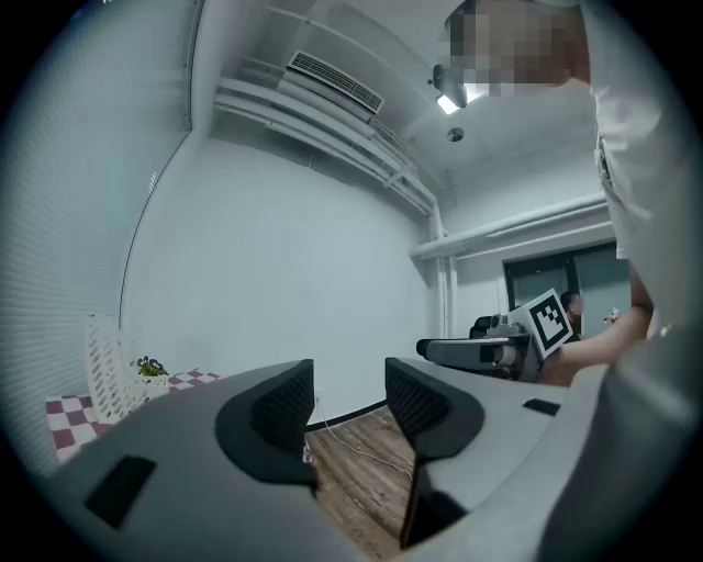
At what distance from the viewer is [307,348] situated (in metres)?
1.28

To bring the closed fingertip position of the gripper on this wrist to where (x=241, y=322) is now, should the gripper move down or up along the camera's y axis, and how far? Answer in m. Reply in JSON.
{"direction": "down", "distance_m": 0.250}

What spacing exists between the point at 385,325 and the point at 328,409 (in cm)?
103.9

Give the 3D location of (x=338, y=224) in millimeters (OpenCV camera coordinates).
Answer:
(-135, -568, 1653)

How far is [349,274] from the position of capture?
1634 mm

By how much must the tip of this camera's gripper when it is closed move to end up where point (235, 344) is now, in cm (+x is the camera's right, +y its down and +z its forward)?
(-82.5, 40.1, 87.2)

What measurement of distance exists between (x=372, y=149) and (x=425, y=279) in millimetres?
1883

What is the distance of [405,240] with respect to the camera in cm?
227.0

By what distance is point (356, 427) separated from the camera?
1.24 meters

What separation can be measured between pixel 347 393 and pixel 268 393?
172.2 cm

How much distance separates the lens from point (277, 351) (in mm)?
1145

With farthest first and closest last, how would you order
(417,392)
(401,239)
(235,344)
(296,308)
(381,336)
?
(401,239) > (381,336) > (296,308) > (235,344) > (417,392)

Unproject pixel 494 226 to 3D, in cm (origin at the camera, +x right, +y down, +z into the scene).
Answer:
(153.2, -56.9, 141.1)

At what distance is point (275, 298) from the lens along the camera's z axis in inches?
47.26

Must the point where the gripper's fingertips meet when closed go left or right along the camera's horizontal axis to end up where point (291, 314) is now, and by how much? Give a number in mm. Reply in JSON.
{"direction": "left", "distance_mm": 487}

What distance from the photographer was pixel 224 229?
1.04 metres

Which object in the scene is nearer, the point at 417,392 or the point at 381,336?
the point at 417,392

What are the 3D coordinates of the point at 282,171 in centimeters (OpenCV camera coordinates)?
(-67.0, -104.9, 137.5)

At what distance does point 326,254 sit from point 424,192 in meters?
1.55

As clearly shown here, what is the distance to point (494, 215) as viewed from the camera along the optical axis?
1651mm

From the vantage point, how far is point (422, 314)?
2242 millimetres

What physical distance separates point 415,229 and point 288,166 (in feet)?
6.51

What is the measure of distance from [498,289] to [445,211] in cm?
131.5

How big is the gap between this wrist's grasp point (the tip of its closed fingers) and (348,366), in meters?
1.57

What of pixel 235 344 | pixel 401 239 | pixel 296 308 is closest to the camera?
pixel 235 344

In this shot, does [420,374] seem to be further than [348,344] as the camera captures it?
No

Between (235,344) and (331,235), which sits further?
(331,235)
